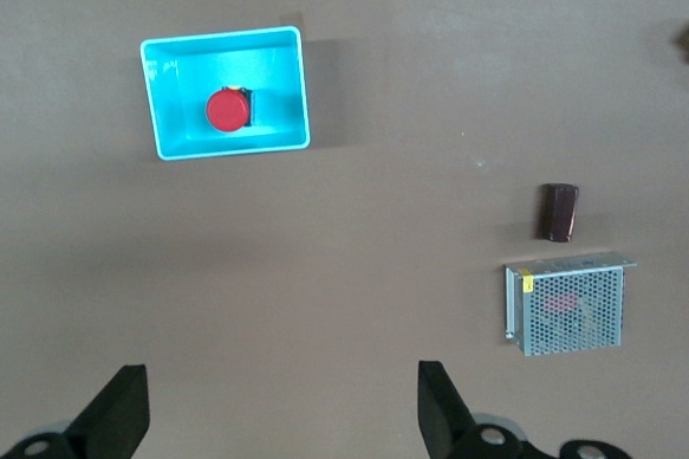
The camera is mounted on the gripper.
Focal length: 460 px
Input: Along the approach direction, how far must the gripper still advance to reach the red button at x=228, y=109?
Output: About 0.26 meters.
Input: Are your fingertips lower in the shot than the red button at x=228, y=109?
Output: Yes.
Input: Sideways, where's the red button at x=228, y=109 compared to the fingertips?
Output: Left by 0.07 meters.
